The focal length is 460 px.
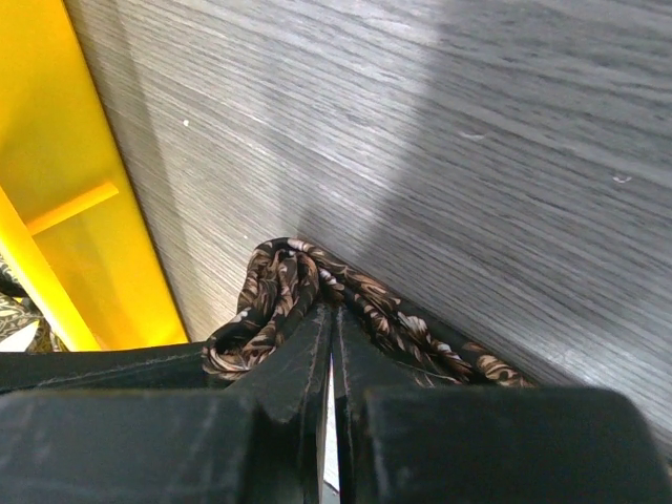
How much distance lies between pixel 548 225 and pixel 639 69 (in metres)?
0.030

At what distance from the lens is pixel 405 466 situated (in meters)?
0.032

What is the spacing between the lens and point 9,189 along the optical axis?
16.8 centimetres

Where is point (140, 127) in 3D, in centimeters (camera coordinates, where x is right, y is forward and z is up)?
(-7.7, 18.0, 4.9)

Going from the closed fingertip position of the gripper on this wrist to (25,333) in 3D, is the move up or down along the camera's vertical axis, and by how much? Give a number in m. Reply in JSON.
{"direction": "down", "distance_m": 0.022}

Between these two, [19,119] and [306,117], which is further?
[19,119]

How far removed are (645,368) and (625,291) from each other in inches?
0.72

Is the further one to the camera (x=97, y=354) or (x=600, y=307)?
(x=97, y=354)

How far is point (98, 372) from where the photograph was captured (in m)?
0.112

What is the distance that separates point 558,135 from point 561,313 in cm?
3.9

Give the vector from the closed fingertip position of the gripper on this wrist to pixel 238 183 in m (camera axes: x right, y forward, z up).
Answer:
(-0.031, 0.004, 0.043)

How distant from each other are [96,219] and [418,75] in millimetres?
174

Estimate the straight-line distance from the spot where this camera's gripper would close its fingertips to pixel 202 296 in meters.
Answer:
0.118

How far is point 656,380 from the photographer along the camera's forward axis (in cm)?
8.8

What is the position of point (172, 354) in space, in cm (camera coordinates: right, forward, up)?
(-4.5, 12.5, -2.8)

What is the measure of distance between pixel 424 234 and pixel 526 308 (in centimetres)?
2.8

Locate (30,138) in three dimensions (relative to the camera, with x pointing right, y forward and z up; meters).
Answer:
(-0.113, 0.168, 0.042)

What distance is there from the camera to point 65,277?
0.667ft

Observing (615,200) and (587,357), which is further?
(587,357)

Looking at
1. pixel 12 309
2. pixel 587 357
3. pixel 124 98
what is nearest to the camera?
pixel 587 357

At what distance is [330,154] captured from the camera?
4.55 inches

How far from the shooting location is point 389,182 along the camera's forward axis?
0.107 metres

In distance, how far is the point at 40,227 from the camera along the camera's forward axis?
180 mm

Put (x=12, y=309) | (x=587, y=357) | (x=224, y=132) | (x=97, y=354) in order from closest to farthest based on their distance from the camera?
(x=587, y=357), (x=97, y=354), (x=224, y=132), (x=12, y=309)

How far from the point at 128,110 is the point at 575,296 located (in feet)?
0.558

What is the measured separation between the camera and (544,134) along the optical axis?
0.253 ft

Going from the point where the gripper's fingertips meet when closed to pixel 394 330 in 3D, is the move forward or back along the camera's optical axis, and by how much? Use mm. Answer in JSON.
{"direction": "back", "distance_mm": 23}
